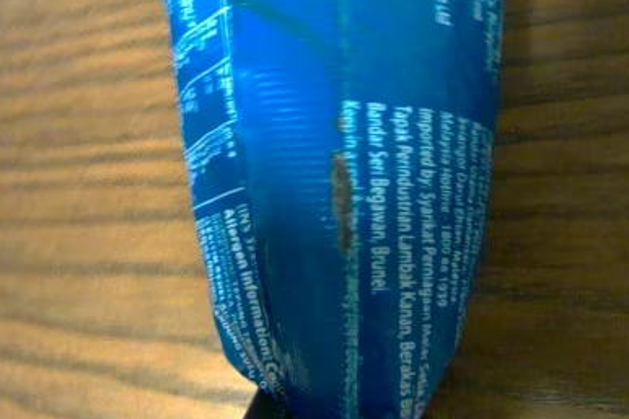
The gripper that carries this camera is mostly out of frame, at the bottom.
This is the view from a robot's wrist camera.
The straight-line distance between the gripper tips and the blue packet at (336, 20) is 6.8 cm.
